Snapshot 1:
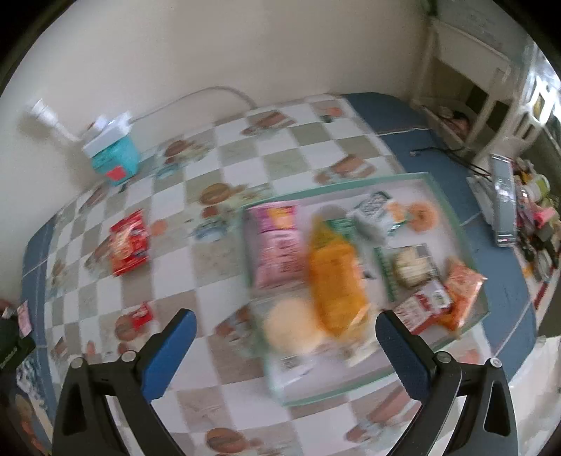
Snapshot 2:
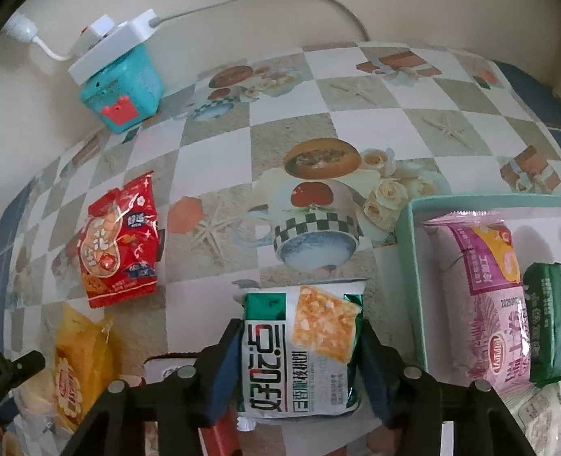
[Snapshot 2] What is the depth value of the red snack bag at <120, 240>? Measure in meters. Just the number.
0.139

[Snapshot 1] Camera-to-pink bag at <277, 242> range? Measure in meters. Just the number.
0.225

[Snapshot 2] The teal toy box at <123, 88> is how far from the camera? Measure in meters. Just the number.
0.199

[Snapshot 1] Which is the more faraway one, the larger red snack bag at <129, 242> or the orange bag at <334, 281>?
larger red snack bag

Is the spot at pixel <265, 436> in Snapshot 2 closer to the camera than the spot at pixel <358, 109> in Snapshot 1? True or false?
True

